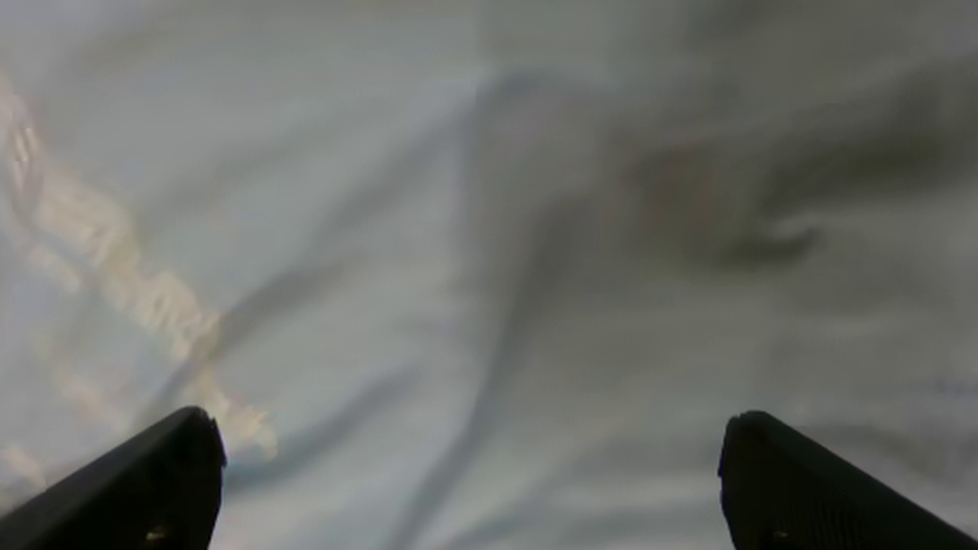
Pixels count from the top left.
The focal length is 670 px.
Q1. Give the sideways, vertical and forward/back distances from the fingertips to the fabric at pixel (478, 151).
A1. 0.2 cm to the right, 0.8 cm up, 9.7 cm forward.

